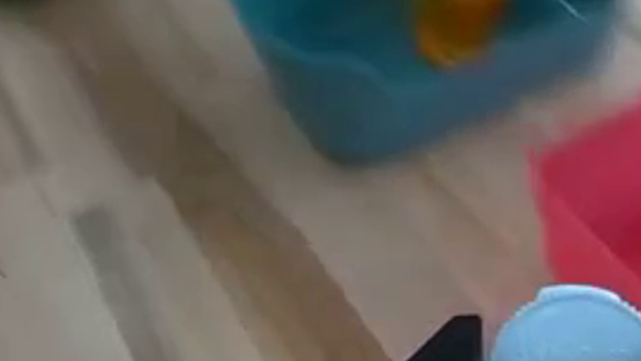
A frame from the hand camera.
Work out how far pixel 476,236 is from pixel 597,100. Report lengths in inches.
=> About 4.5 in.
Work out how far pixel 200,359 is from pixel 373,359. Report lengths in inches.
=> About 2.9 in.
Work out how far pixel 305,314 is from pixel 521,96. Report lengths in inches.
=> About 6.4 in.
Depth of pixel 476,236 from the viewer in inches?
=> About 14.0 in.
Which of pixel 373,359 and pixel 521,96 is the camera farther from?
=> Pixel 521,96.
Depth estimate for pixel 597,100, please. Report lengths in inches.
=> About 15.8 in.
